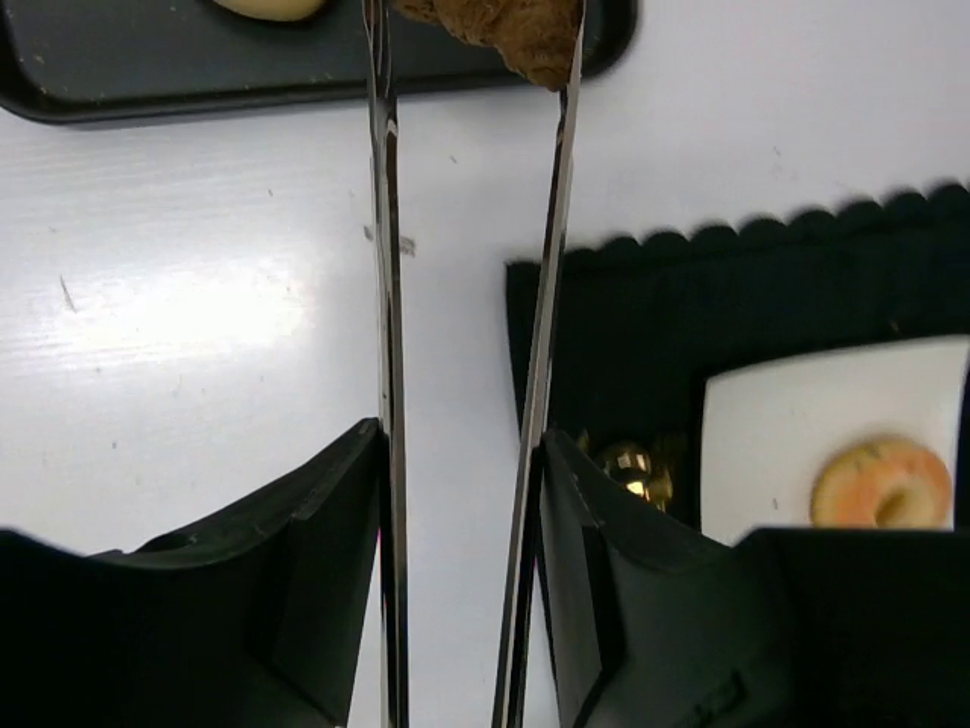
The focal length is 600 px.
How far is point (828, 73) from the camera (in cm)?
38.5
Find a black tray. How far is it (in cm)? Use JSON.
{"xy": [79, 59], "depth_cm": 29.8}
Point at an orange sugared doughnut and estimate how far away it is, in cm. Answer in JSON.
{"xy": [887, 481], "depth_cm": 39.5}
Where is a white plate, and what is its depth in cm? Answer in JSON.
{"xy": [779, 417], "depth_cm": 40.0}
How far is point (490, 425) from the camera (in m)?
0.37
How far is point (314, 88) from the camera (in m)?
0.32
